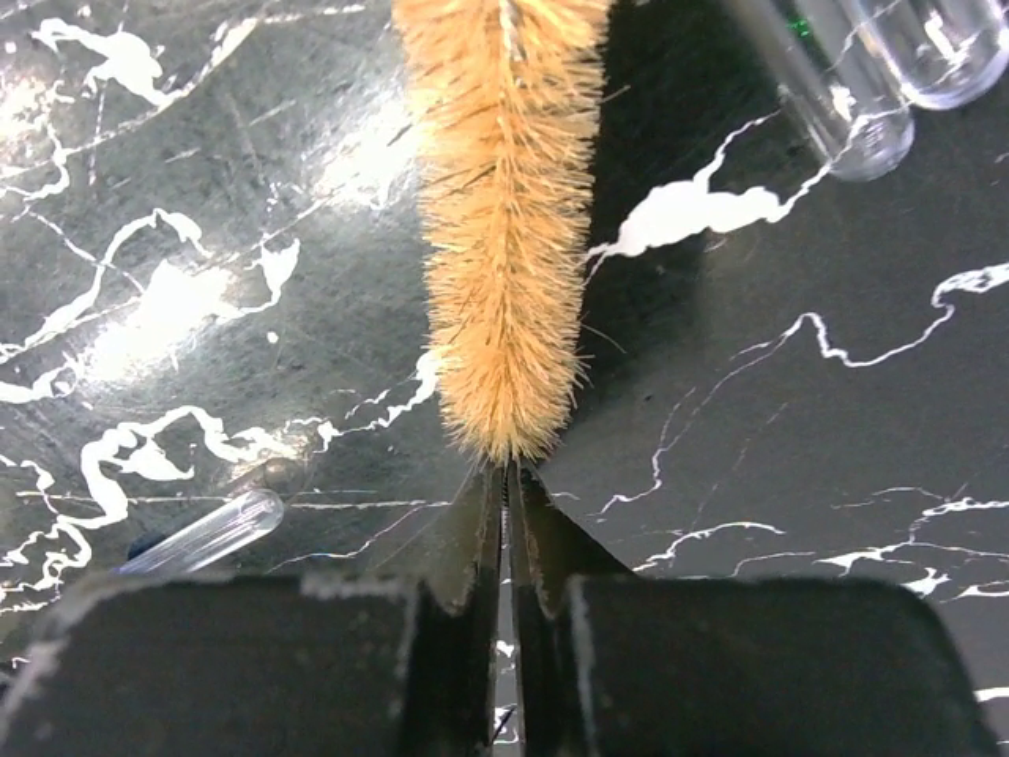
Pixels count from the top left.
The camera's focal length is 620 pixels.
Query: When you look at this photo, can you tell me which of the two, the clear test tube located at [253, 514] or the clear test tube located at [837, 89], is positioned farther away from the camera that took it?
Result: the clear test tube located at [253, 514]
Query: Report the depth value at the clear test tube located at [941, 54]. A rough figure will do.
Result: 0.09 metres
